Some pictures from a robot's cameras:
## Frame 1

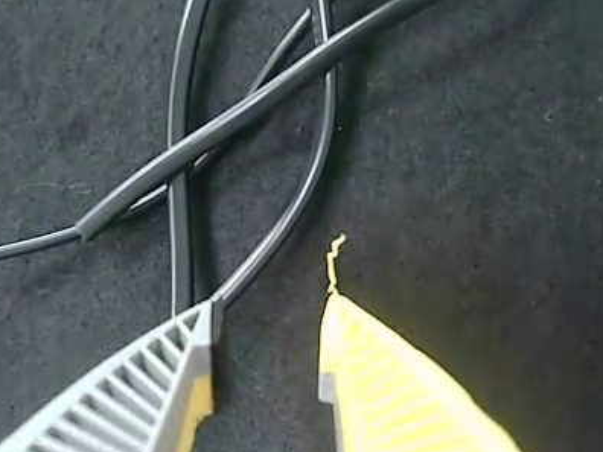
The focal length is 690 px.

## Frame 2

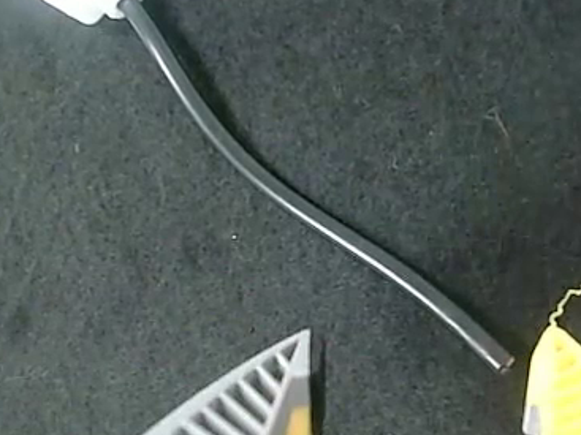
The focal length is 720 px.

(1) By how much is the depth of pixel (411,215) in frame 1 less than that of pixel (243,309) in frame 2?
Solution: 2.3 cm
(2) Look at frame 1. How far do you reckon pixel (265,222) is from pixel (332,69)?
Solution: ~3.7 cm
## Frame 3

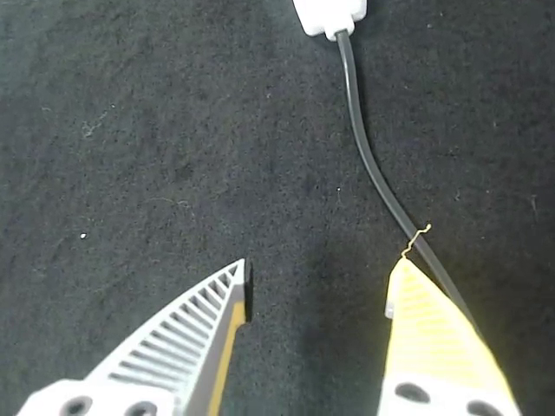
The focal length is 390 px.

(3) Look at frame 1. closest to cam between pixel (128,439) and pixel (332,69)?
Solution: pixel (128,439)
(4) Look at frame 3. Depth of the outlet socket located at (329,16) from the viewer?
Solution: ~16.8 cm
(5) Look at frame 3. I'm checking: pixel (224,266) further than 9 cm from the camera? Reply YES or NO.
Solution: YES
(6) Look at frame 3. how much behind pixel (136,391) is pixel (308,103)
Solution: ~10.0 cm
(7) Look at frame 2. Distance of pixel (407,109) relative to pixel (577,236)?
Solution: ~4.6 cm
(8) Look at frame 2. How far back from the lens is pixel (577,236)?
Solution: ~14.2 cm
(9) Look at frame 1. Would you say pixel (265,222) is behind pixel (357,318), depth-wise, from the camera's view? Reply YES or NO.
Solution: YES
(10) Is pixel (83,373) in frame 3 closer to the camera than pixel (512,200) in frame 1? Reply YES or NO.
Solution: NO
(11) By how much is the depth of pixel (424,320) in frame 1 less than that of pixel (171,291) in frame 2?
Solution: 3.4 cm
